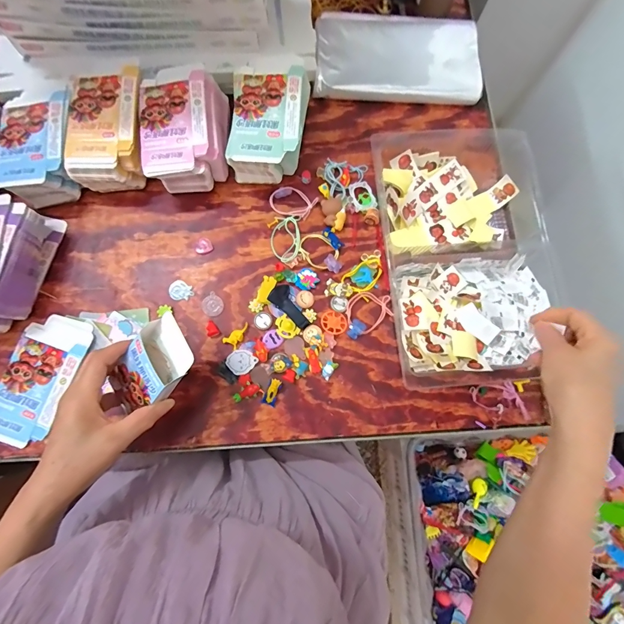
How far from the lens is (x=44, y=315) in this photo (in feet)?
1.440

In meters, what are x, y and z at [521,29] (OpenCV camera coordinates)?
(0.542, -0.734, 0.890)

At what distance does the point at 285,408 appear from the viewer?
42.3 cm

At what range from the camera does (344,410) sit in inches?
16.72

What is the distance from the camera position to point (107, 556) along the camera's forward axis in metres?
0.224

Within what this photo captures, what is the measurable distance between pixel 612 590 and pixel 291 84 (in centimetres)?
91.0

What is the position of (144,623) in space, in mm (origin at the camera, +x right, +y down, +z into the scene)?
(-94, 175, 192)

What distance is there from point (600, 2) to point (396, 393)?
997 mm

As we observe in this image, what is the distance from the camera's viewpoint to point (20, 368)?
41.5 centimetres

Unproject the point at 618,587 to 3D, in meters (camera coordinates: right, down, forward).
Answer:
(0.502, 0.450, 0.562)

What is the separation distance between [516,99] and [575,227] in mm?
459

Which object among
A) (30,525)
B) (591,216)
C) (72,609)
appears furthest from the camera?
(591,216)

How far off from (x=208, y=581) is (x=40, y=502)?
18.2 cm

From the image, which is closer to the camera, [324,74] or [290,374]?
[290,374]

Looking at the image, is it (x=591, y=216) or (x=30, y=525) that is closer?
(x=30, y=525)

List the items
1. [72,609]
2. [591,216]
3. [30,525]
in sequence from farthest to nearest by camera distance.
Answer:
[591,216] > [30,525] > [72,609]

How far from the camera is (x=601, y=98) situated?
0.792 meters

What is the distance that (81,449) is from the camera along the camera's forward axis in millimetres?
301

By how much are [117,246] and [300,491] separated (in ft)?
1.301

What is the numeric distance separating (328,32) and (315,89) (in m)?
0.101

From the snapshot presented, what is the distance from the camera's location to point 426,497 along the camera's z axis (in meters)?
0.595

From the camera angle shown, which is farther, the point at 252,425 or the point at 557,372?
the point at 252,425

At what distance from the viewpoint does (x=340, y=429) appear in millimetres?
424
